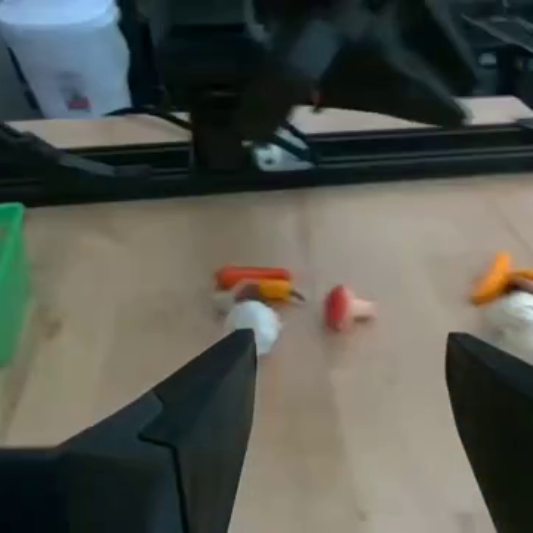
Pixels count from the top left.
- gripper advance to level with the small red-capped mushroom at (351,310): 19.7cm
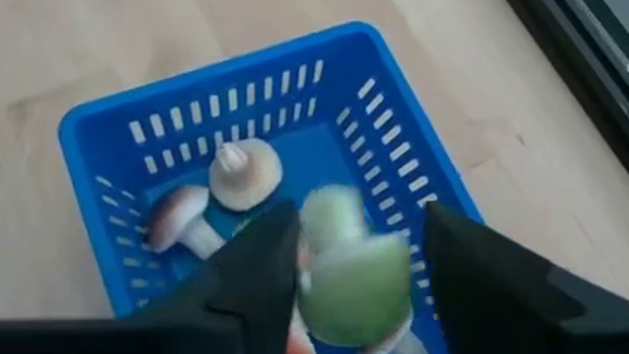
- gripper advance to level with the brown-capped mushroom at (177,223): 5.3cm
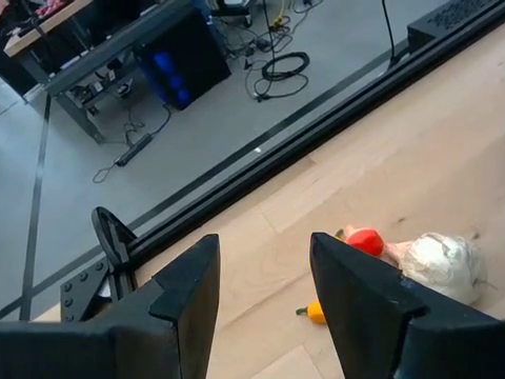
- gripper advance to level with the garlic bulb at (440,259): 8.0cm
